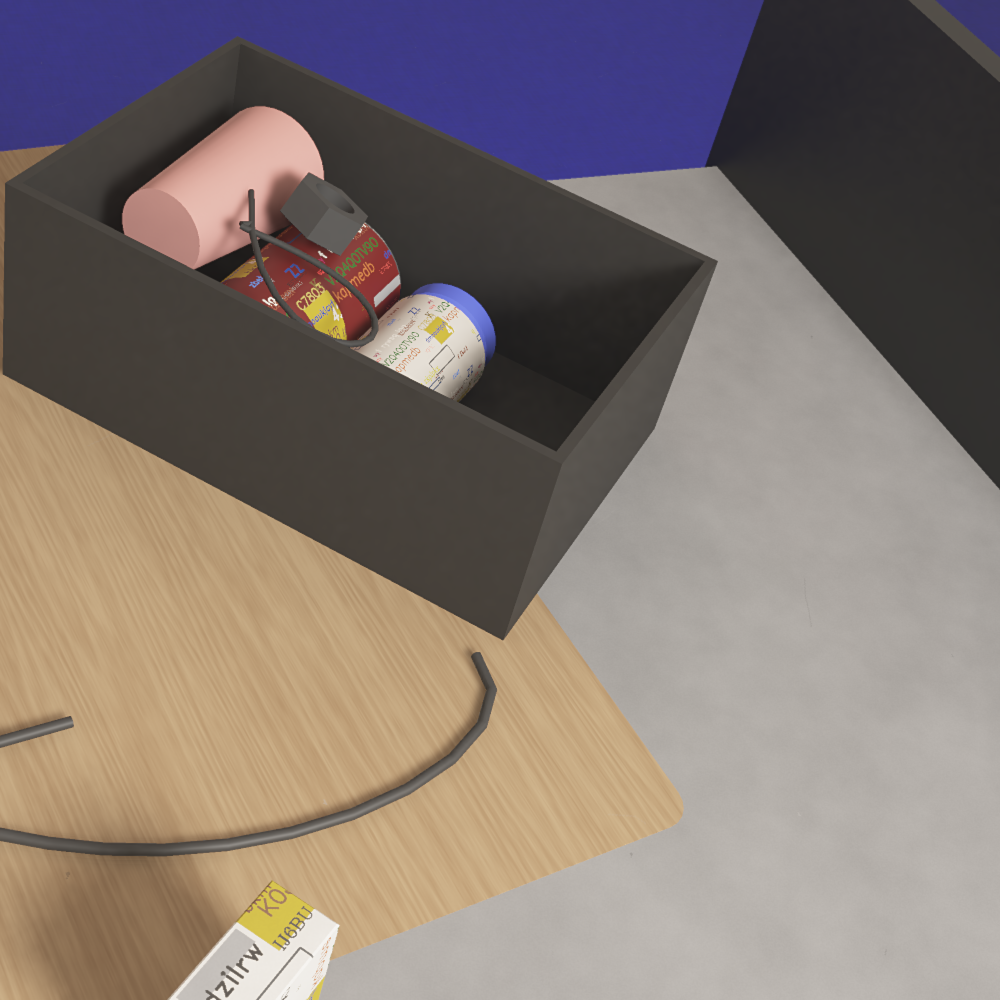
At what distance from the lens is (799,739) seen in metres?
0.799

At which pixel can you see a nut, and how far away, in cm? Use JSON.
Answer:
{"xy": [324, 214], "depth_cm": 83.7}

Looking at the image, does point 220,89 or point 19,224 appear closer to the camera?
point 19,224

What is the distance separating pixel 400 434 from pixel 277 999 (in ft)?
0.921

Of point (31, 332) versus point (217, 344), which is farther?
point (31, 332)

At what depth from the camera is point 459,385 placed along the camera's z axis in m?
0.868

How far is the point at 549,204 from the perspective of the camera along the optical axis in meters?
0.884

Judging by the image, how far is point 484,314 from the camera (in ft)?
2.931

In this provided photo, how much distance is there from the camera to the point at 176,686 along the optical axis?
2.426 feet

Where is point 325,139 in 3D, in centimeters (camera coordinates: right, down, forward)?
(-9.9, -20.4, 92.6)

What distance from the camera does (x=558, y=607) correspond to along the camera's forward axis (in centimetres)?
82.7

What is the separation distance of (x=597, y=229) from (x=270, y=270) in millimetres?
176

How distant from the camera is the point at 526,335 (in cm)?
94.1

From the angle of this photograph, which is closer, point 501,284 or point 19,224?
point 19,224

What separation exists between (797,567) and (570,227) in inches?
8.69

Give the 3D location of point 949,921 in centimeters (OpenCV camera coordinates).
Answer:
(20.3, 19.0, 74.0)

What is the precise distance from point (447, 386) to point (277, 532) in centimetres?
11.8

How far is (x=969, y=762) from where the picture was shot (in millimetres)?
812
